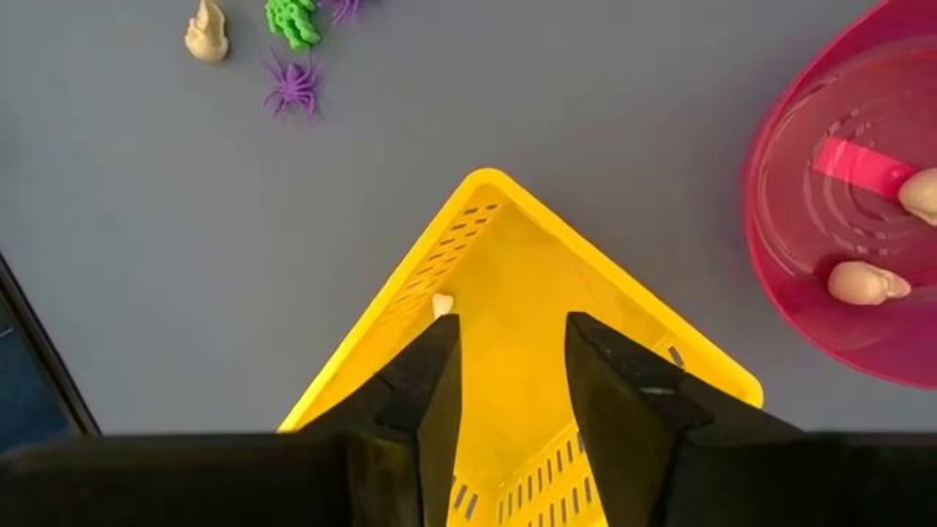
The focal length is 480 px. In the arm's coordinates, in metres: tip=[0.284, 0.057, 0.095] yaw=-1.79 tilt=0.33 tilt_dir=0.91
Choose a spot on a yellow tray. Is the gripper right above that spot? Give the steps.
Yellow tray: pixel (498, 278)
Spot straight below the gripper: (560, 257)
Gap right in the picture ≈ -0.025 m
Gap up in the picture ≈ -0.011 m
Picture right, in the arm's axes = (cos(yaw), sin(yaw)) = (cos(-1.79), sin(-1.79)) = (-0.217, -0.976)
Picture up, in the arm's axes = (-sin(yaw), cos(yaw)) = (0.976, -0.217)
Move = gap right × picture right + gap up × picture up = -0.025 × (-0.217, -0.976) + (-0.011) × (0.976, -0.217) = (-0.005, 0.027) m
Goal = tip + move = (0.284, 0.057) + (-0.005, 0.027) = (0.279, 0.084) m
Length of the move = √((-0.005)² + 0.027²) = 0.027 m
Lined up (within 0.02 m)? 0.027 ≥ 0.02, so no
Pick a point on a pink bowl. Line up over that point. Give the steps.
Pink bowl: pixel (848, 220)
Spot straight below the gripper: (560, 257)
Gap right in the picture ≈ 0.101 m
Gap up in the picture ≈ 0.019 m
Picture right, in the arm's axes = (cos(yaw), sin(yaw)) = (cos(-1.79), sin(-1.79)) = (-0.217, -0.976)
Picture up, in the arm's axes = (-sin(yaw), cos(yaw)) = (0.976, -0.217)
Move = gap right × picture right + gap up × picture up = 0.101 × (-0.217, -0.976) + 0.019 × (0.976, -0.217) = (-0.003, -0.103) m
Goal = tip + move = (0.284, 0.057) + (-0.003, -0.103) = (0.281, -0.046) m
Length of the move = √((-0.003)² + (-0.103)²) = 0.103 m
Lined up already (within 0.02 m)? 0.103 ≥ 0.02, so no
